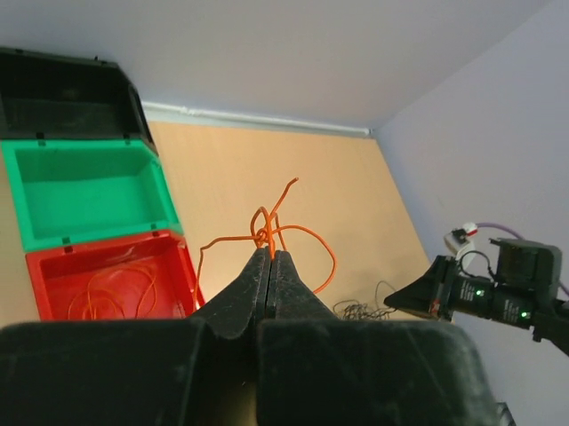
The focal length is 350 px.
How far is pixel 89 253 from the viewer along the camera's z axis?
14.17 inches

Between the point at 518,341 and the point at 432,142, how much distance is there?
0.493m

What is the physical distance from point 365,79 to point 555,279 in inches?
19.29

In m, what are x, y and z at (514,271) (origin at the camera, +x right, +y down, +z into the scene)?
(0.305, 0.071, 0.463)

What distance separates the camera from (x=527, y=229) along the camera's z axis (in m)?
0.725

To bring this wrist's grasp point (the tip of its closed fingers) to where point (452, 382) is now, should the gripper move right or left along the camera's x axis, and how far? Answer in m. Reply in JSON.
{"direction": "right", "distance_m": 0.021}

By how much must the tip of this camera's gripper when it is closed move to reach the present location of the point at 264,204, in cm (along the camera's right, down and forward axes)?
(-3.4, -4.0, 46.7)

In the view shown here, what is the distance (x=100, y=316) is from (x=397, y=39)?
2.102 feet

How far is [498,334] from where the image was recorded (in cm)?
78.8

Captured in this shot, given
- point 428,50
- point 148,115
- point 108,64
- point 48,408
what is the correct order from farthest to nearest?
point 428,50 > point 148,115 > point 108,64 > point 48,408

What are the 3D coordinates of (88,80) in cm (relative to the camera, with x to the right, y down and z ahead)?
(-26.5, -18.4, 45.9)

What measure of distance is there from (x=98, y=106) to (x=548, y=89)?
2.656 ft

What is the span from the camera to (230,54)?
525 millimetres

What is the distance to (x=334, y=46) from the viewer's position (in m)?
0.586

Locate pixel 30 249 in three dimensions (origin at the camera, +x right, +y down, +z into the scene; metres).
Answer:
(-0.240, 0.030, 0.323)

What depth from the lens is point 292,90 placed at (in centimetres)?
66.8

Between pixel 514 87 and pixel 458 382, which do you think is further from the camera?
pixel 514 87

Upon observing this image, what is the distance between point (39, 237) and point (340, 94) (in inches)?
23.60

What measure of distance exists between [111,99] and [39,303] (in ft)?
1.042

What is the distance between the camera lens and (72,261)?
1.188 feet

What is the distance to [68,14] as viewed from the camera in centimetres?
38.7

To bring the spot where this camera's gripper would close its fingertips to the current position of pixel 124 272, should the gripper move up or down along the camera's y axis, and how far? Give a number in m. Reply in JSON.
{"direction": "down", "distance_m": 0.053}

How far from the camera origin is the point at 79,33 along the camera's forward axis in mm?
412

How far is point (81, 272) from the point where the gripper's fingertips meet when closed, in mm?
349

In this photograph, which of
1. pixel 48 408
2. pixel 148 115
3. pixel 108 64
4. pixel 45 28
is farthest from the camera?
pixel 148 115

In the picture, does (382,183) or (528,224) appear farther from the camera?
(382,183)
